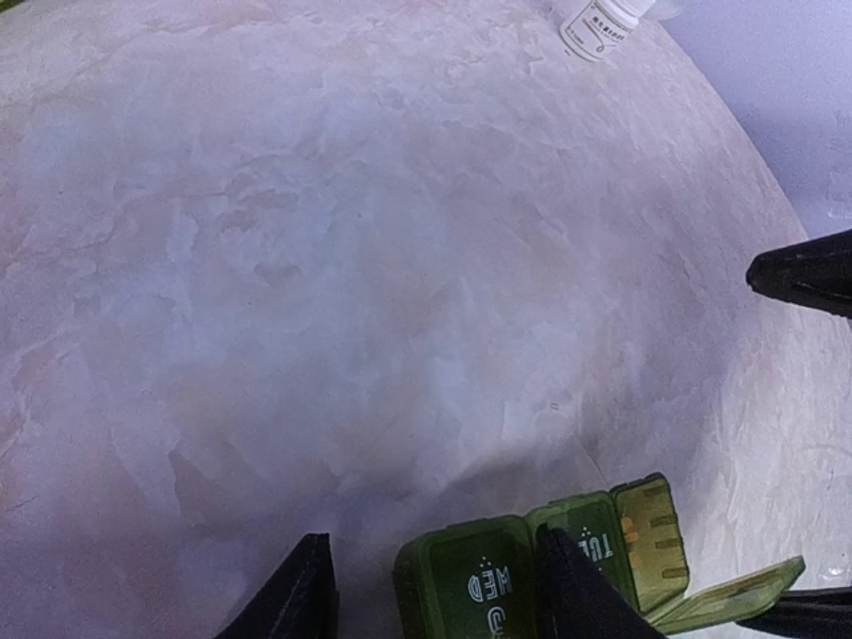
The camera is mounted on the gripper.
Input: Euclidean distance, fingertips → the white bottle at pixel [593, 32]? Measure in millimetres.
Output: 276 mm
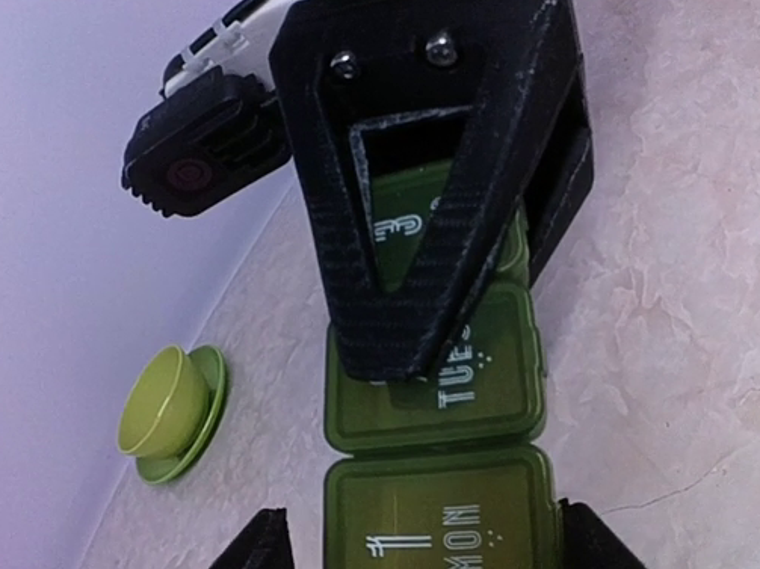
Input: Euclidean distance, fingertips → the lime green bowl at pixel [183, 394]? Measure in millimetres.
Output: 375 mm
